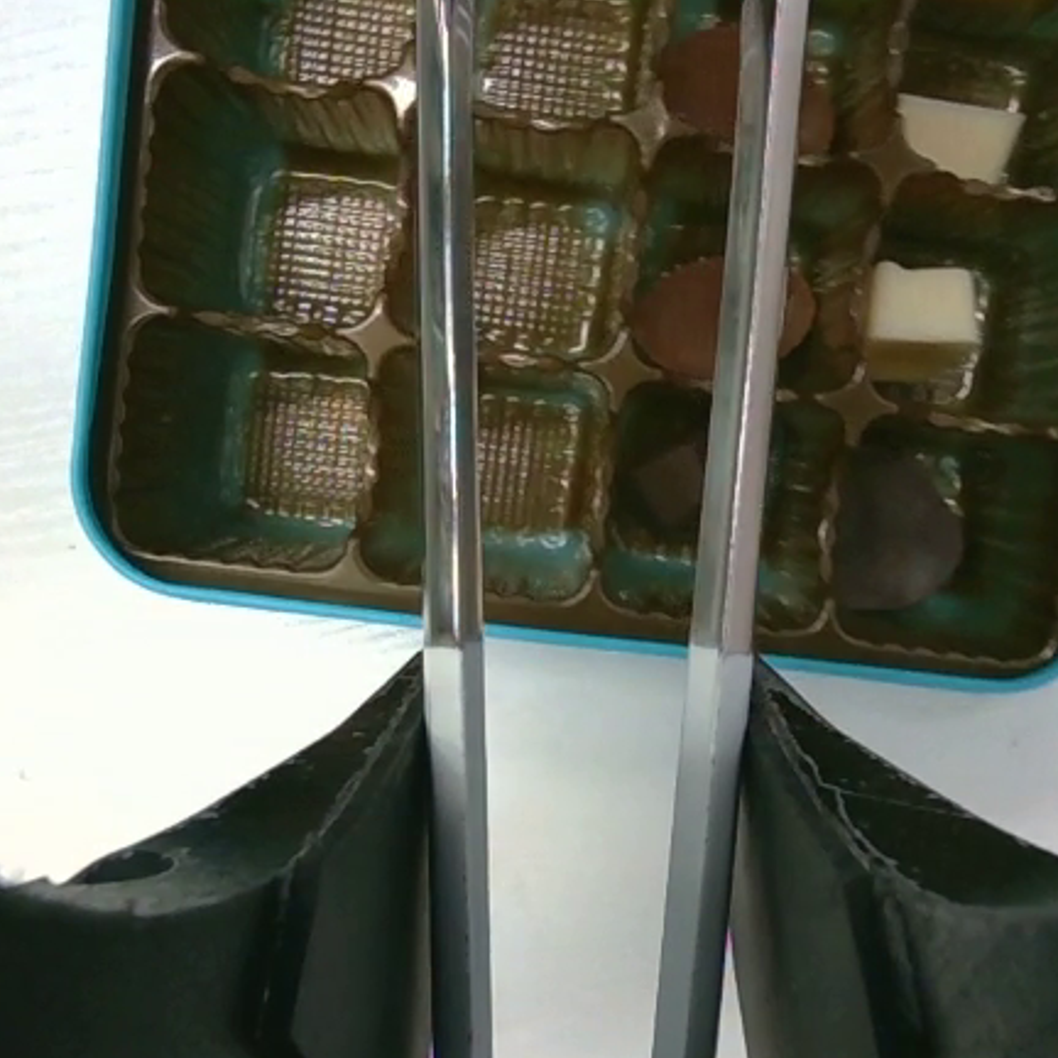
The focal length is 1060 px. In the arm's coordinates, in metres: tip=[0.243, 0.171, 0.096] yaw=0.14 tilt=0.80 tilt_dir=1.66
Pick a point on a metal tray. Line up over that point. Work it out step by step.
Metal tray: pixel (246, 424)
Going straight down, the gripper lands at: (577, 623)
Offset right in the picture ≈ -0.070 m
Offset up in the picture ≈ 0.036 m
Picture right, in the arm's axes = (cos(yaw), sin(yaw)) = (cos(0.14), sin(0.14)) = (0.990, 0.140)
Picture up, in the arm's axes = (-sin(yaw), cos(yaw)) = (-0.140, 0.990)
Move = offset right × picture right + offset up × picture up = -0.070 × (0.990, 0.140) + 0.036 × (-0.140, 0.990) = (-0.074, 0.026) m
Goal = tip + move = (0.243, 0.171) + (-0.074, 0.026) = (0.169, 0.197) m
Distance to move = √((-0.074)² + 0.026²) = 0.078 m
Already lined up (within 0.02 m)? 0.078 ≥ 0.02, so no
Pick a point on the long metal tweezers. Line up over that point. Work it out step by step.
Long metal tweezers: pixel (454, 682)
Going straight down, the gripper lands at: (577, 623)
Offset right in the picture ≈ -0.017 m
Offset up in the picture ≈ 0.002 m
Picture right, in the arm's axes = (cos(yaw), sin(yaw)) = (cos(0.14), sin(0.14)) = (0.990, 0.140)
Picture up, in the arm's axes = (-sin(yaw), cos(yaw)) = (-0.140, 0.990)
Move = offset right × picture right + offset up × picture up = -0.017 × (0.990, 0.140) + 0.002 × (-0.140, 0.990) = (-0.017, 0.000) m
Goal = tip + move = (0.243, 0.171) + (-0.017, 0.000) = (0.226, 0.171) m
Distance to move = √((-0.017)² + 0.000²) = 0.017 m
Already lined up (within 0.02 m)? 0.017 < 0.02, so yes
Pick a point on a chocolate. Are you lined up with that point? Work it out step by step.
Chocolate: pixel (895, 522)
Going straight down, the gripper lands at: (577, 623)
Offset right in the picture ≈ 0.061 m
Offset up in the picture ≈ 0.017 m
Picture right, in the arm's axes = (cos(yaw), sin(yaw)) = (cos(0.14), sin(0.14)) = (0.990, 0.140)
Picture up, in the arm's axes = (-sin(yaw), cos(yaw)) = (-0.140, 0.990)
Move = offset right × picture right + offset up × picture up = 0.061 × (0.990, 0.140) + 0.017 × (-0.140, 0.990) = (0.058, 0.025) m
Goal = tip + move = (0.243, 0.171) + (0.058, 0.025) = (0.301, 0.196) m
Distance to move = √(0.058² + 0.025²) = 0.063 m
Lined up (within 0.02 m)? 0.063 ≥ 0.02, so no
